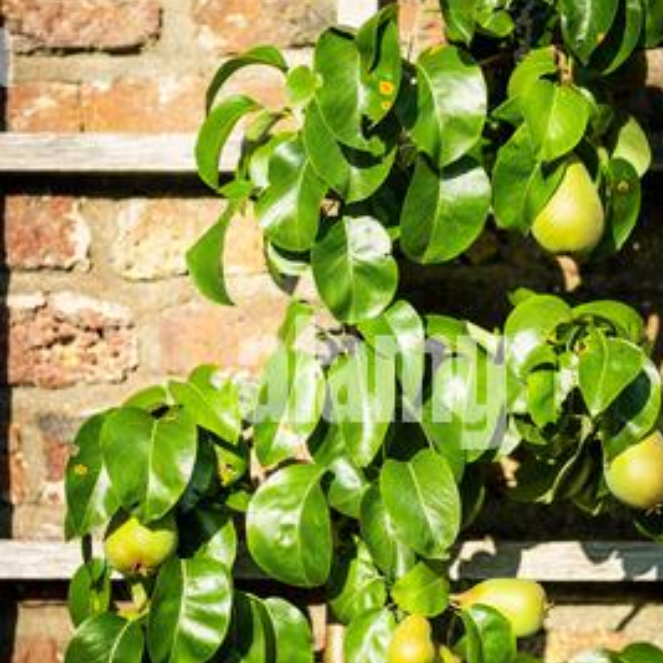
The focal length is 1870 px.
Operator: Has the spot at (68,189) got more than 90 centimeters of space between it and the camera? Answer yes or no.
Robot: Yes.
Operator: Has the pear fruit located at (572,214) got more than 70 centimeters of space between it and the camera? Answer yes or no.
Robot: Yes.
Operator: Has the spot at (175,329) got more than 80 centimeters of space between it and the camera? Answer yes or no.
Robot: Yes.
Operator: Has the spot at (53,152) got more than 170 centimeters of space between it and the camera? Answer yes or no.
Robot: No.
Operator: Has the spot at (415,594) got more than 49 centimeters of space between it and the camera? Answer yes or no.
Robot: Yes.
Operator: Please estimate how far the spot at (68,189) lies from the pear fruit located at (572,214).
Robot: Roughly 37.5 centimeters.
